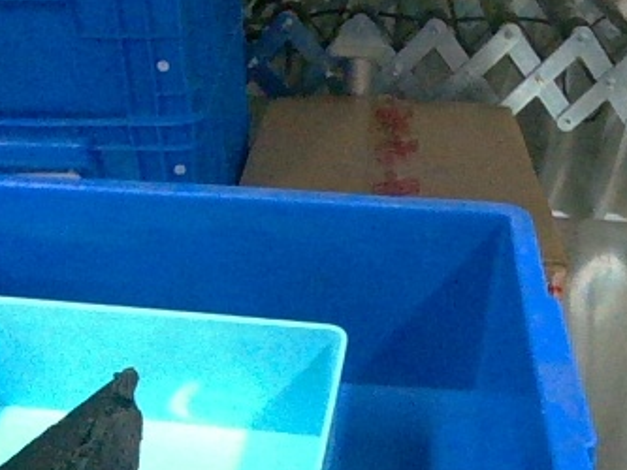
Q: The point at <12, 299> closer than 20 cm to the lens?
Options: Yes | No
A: No
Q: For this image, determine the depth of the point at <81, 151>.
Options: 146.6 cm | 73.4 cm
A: 73.4 cm
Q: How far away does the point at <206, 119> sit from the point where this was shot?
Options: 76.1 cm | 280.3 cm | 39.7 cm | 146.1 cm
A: 76.1 cm
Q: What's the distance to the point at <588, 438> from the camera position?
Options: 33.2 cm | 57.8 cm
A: 33.2 cm
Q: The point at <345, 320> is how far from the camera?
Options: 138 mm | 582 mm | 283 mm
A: 582 mm
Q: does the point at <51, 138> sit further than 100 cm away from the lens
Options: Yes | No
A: No
